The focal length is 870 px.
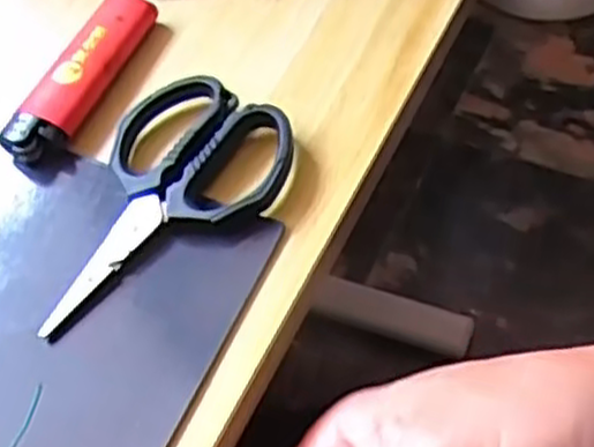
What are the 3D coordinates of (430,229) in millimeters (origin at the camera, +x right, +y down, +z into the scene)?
(201, 8, 1299)

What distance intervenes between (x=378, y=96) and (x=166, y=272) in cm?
9.7

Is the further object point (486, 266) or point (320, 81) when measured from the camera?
point (486, 266)

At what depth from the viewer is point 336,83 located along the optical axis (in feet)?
1.010

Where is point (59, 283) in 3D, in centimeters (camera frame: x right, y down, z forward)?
(-7.4, 1.9, 27.7)

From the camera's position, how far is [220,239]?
27.8 cm

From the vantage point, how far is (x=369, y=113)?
30.1 centimetres

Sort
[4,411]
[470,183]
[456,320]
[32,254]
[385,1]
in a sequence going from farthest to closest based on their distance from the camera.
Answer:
[470,183] > [456,320] > [385,1] > [32,254] > [4,411]

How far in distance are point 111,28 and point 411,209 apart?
3.351 feet

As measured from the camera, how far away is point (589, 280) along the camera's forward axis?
1153 mm

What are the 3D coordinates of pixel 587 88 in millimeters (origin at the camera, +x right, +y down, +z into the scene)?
(465, -216, 1373)

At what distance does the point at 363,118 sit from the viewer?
300 mm

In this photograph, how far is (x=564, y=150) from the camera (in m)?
1.305

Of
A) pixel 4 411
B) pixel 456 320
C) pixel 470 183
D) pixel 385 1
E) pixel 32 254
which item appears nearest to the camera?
pixel 4 411

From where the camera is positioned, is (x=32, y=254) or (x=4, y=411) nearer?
(x=4, y=411)

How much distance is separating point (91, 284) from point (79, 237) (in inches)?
0.77

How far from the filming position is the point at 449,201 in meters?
1.301

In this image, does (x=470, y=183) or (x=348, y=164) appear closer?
(x=348, y=164)

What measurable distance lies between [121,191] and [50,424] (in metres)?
0.077

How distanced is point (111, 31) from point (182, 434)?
15.2 centimetres

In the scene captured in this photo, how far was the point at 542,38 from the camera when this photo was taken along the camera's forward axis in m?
1.438

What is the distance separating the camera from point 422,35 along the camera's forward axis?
32.0 centimetres

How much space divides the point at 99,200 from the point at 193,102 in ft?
0.157
